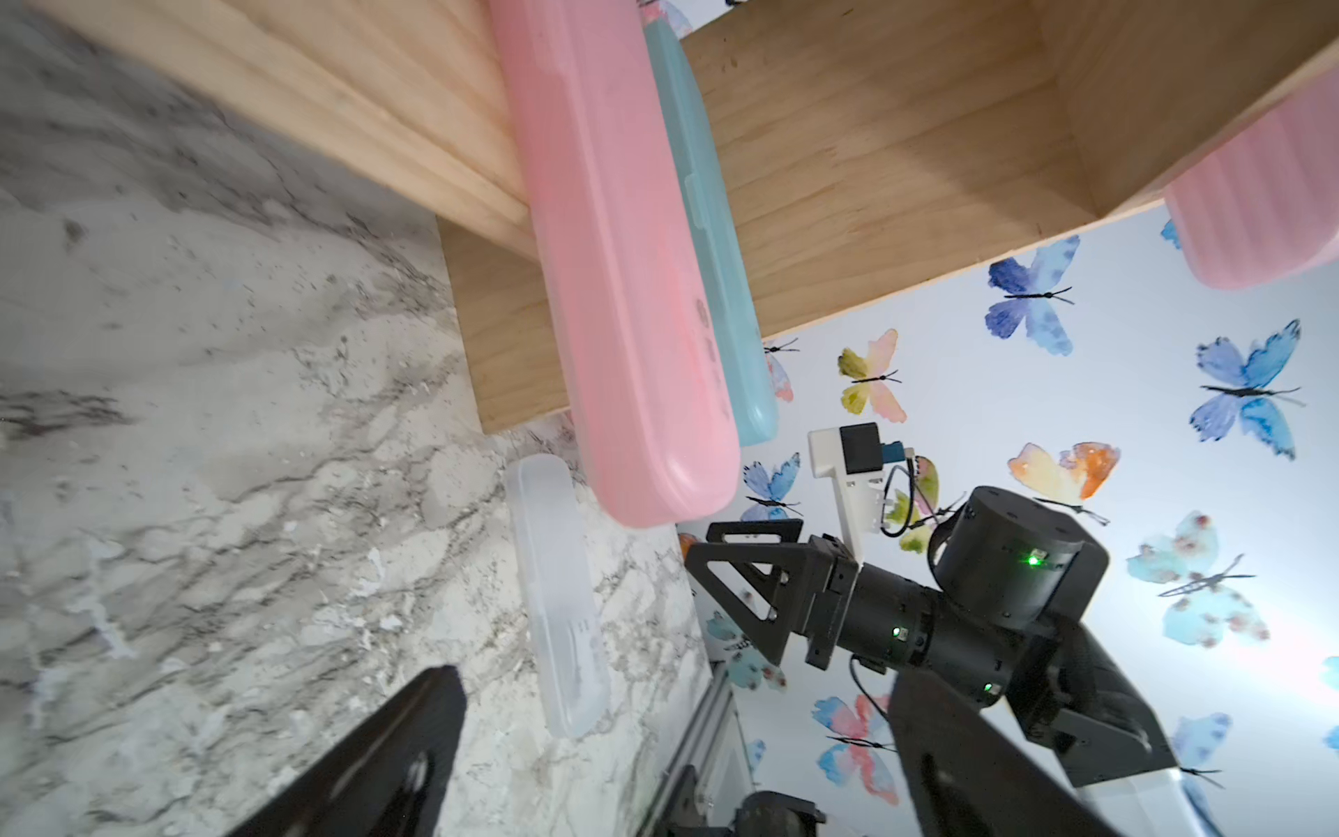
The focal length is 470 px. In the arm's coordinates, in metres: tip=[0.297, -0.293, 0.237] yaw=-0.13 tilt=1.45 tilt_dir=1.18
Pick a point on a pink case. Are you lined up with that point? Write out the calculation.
Pink case: at (653, 416)
Where the gripper would land if it went straight down: (78, 801)
Error right in the image ≈ -0.033 m (measured parallel to the ground, though from here the point appears right of the landing spot)
Error up in the image ≈ 0.041 m
Image right, in the arm's axes = (cos(yaw), sin(yaw)) = (cos(-0.13), sin(-0.13)) = (0.992, -0.130)
Image up, in the arm's axes = (-sin(yaw), cos(yaw)) = (0.130, 0.992)
Move = error right × image right + error up × image up = -0.033 × (0.992, -0.130) + 0.041 × (0.130, 0.992) = (-0.027, 0.045) m
New position = tip + move = (0.297, -0.293) + (-0.027, 0.045) = (0.270, -0.248) m
Length of the move = √((-0.027)² + 0.045²) = 0.052 m
Lined up (within 0.02 m)? 0.052 ≥ 0.02, so no
